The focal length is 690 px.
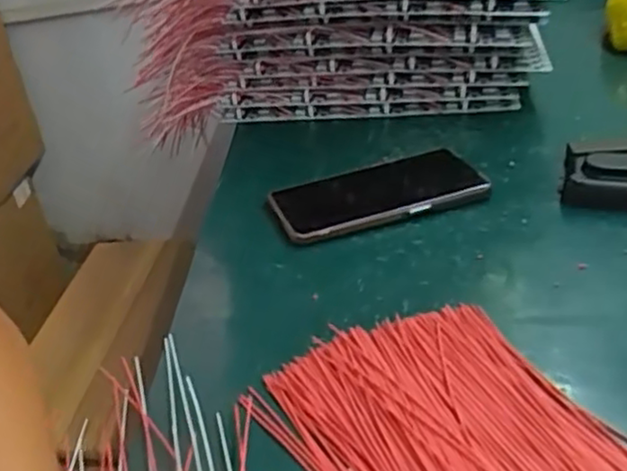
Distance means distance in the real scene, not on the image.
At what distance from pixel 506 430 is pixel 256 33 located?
1.488ft

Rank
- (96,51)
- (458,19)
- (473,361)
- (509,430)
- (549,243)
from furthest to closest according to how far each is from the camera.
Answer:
(96,51) > (458,19) > (549,243) > (473,361) > (509,430)

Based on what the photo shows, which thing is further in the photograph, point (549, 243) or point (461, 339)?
point (549, 243)

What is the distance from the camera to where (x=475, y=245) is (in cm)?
49.2

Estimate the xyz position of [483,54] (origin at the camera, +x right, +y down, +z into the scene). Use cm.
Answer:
(15.1, -16.2, 62.9)

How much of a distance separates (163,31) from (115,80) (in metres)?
0.740

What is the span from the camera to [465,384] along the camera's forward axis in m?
0.365

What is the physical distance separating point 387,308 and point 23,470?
0.802 ft

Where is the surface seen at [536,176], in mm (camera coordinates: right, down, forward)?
(174, -47, 557)

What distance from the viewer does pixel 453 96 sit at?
657 millimetres

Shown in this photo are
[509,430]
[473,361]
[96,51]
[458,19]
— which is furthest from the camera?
[96,51]

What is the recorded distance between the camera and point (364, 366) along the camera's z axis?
37.2 cm

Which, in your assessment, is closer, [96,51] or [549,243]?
[549,243]

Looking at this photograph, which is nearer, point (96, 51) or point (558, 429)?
point (558, 429)

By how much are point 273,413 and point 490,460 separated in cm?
11.2

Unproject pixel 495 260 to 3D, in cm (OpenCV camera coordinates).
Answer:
(12.1, 1.7, 47.7)

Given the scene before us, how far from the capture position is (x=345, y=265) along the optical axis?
1.566 ft

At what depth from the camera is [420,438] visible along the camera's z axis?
328 mm

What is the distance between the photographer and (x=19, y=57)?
1.507m

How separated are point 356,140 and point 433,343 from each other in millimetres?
315

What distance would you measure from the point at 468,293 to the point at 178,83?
0.440 metres

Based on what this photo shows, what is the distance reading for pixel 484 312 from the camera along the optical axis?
424 millimetres

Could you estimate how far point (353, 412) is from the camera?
14.00 inches
